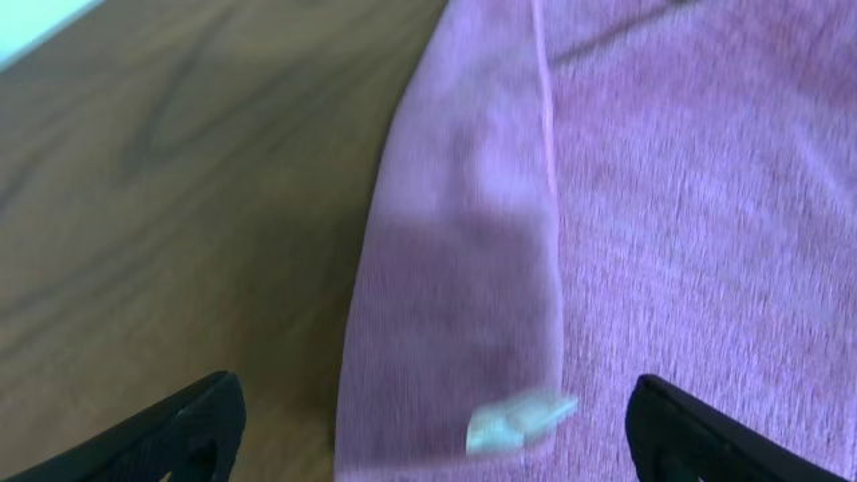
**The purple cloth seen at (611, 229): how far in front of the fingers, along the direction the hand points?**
10.2 centimeters.

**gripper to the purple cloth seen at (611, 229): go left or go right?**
Right.

